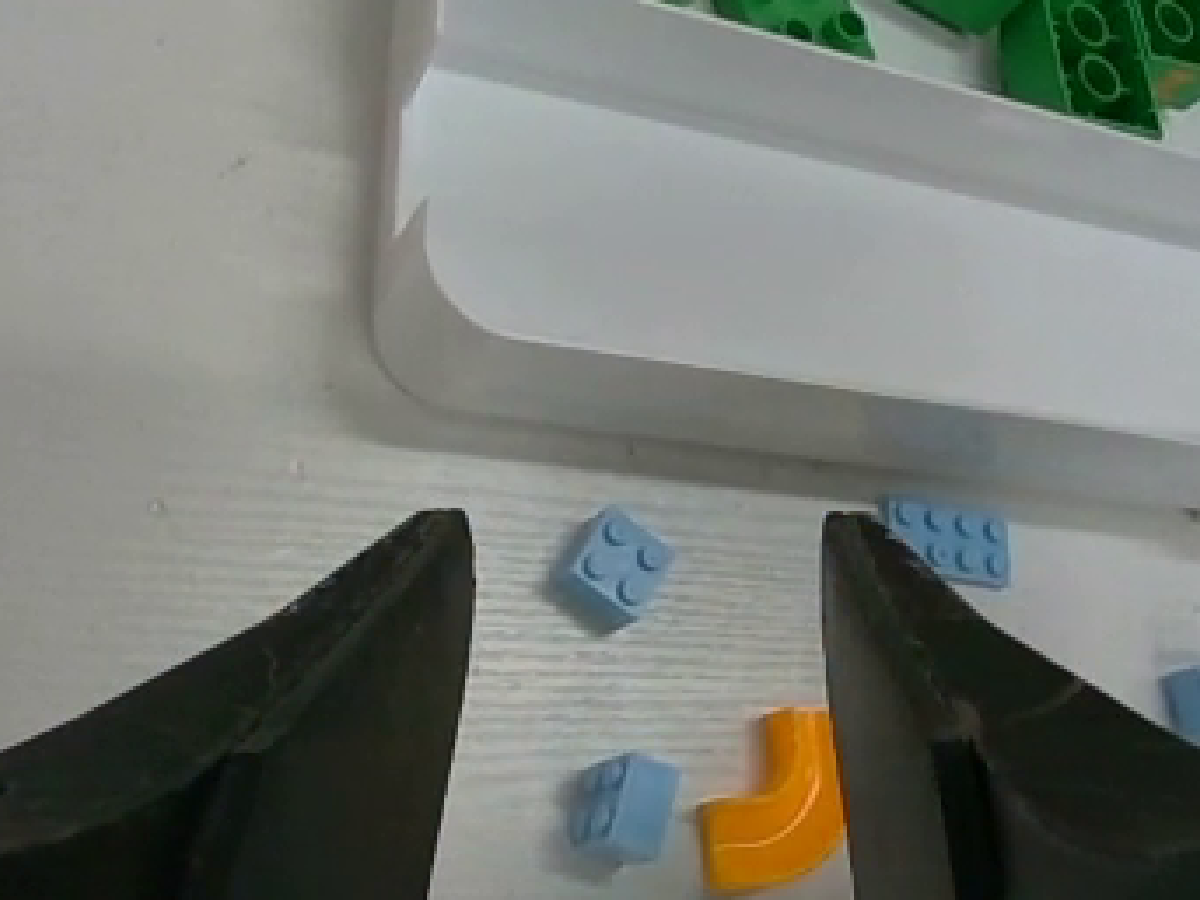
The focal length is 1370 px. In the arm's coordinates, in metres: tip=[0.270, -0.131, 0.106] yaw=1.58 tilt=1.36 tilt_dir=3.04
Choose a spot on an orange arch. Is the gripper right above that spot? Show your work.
Orange arch: at (774, 835)
Where the gripper would land: (415, 722)
Offset right in the image ≈ 0.067 m
Offset up in the image ≈ -0.016 m
Image right, in the arm's axes = (cos(yaw), sin(yaw)) = (cos(1.58), sin(1.58)) = (-0.009, 1.000)
Image up, in the arm's axes = (-sin(yaw), cos(yaw)) = (-1.000, -0.009)
Move = offset right * image right + offset up * image up = 0.067 * (-0.009, 1.000) + (-0.016) * (-1.000, -0.009) = (0.015, 0.067) m
Goal = tip + move = (0.270, -0.131) + (0.015, 0.067) = (0.285, -0.064) m
Length of the move = sqrt(0.015^2 + 0.067^2) = 0.069 m
Lined up (within 0.02 m)? 0.069 >= 0.02, so no
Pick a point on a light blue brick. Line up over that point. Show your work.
Light blue brick: at (613, 572)
Where the gripper would land: (415, 722)
Offset right in the image ≈ 0.031 m
Offset up in the image ≈ 0.028 m
Image right, in the arm's axes = (cos(yaw), sin(yaw)) = (cos(1.58), sin(1.58)) = (-0.009, 1.000)
Image up, in the arm's axes = (-sin(yaw), cos(yaw)) = (-1.000, -0.009)
Move = offset right * image right + offset up * image up = 0.031 * (-0.009, 1.000) + 0.028 * (-1.000, -0.009) = (-0.028, 0.031) m
Goal = tip + move = (0.270, -0.131) + (-0.028, 0.031) = (0.242, -0.100) m
Length of the move = sqrt((-0.028)^2 + 0.031^2) = 0.042 m
Already lined up (within 0.02 m)? 0.042 >= 0.02, so no
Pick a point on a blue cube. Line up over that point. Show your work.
Blue cube: at (627, 793)
Where the gripper would land: (415, 722)
Offset right in the image ≈ 0.034 m
Offset up in the image ≈ -0.011 m
Image right, in the arm's axes = (cos(yaw), sin(yaw)) = (cos(1.58), sin(1.58)) = (-0.009, 1.000)
Image up, in the arm's axes = (-sin(yaw), cos(yaw)) = (-1.000, -0.009)
Move = offset right * image right + offset up * image up = 0.034 * (-0.009, 1.000) + (-0.011) * (-1.000, -0.009) = (0.011, 0.034) m
Goal = tip + move = (0.270, -0.131) + (0.011, 0.034) = (0.281, -0.097) m
Length of the move = sqrt(0.011^2 + 0.034^2) = 0.036 m
Already lined up (within 0.02 m)? 0.036 >= 0.02, so no
